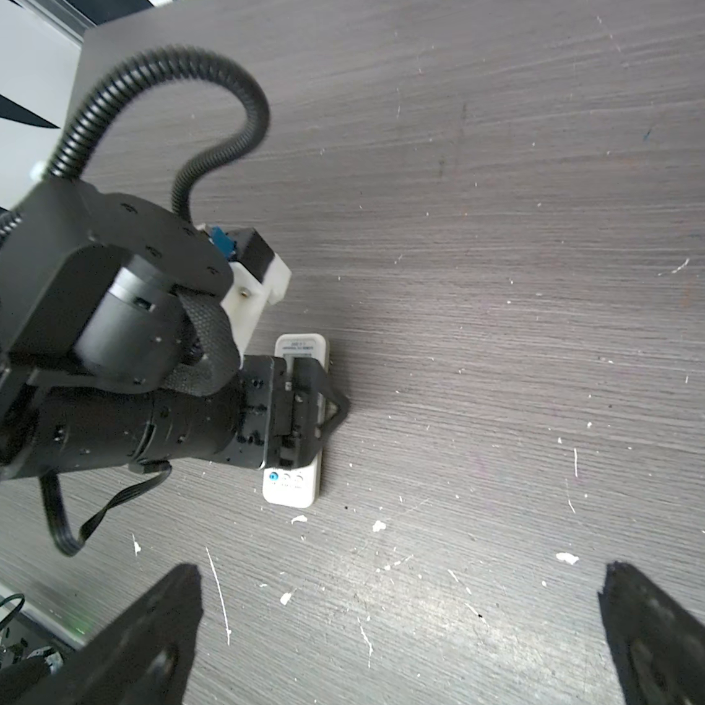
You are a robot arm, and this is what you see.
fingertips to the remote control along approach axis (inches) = 7.7
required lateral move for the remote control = left
